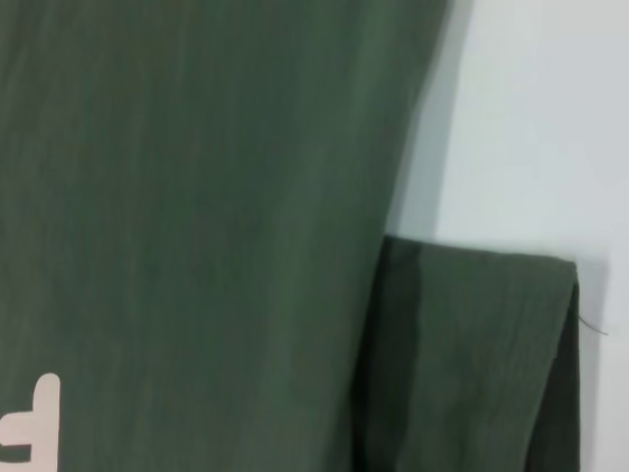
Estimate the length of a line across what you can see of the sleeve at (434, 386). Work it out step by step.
Actual span ≈ 6.7 cm
Edge pixels: (355, 386), (578, 386)
Apparent span = 578 - 355 = 223 px
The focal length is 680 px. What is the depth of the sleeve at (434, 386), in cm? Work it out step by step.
Depth = focal length * actual span / apparent span = 680 * 6.7 / 223 = 20.4 cm
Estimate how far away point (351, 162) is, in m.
0.24
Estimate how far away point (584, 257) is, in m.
0.21
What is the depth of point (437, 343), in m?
0.22
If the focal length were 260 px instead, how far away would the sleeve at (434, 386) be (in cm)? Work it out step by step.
Depth = focal length * actual span / apparent span = 260 * 6.7 / 223 = 7.8 cm
